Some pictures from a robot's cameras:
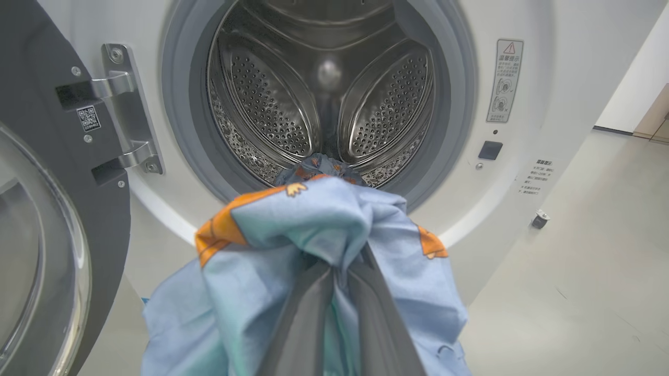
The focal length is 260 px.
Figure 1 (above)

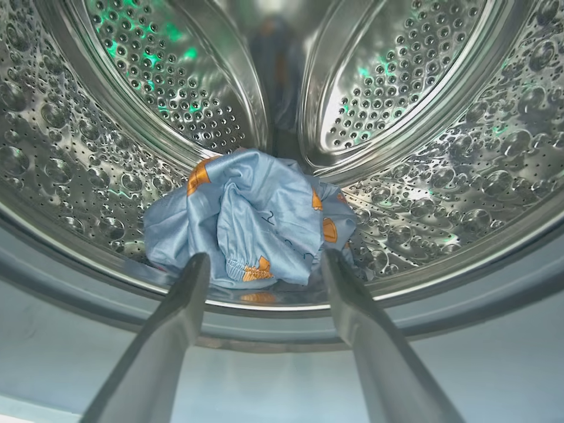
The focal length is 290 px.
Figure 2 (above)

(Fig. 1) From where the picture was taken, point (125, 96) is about 26 centimeters away.
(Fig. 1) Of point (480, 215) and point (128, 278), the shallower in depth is point (480, 215).
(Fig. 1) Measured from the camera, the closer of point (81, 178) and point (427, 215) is point (81, 178).
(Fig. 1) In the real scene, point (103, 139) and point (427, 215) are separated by 38 centimeters, point to point.
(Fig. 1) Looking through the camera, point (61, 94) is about 21 centimeters away.
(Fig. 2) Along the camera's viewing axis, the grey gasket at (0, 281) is 12 centimeters out.
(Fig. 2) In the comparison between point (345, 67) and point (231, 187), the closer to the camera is point (231, 187).
